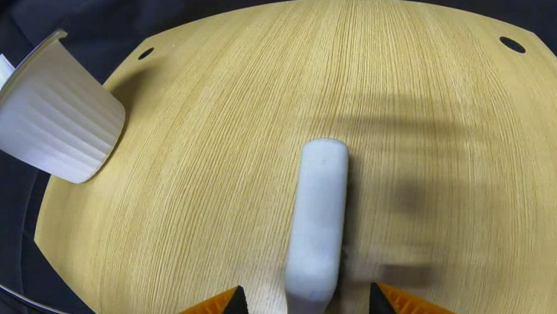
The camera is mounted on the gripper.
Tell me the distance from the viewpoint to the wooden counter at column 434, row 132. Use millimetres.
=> 199
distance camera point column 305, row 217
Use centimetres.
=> 15.2
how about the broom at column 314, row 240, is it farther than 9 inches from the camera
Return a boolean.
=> False
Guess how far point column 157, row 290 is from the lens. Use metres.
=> 0.192
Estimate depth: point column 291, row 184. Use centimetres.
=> 21.3
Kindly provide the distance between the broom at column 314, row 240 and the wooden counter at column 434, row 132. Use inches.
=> 6.5
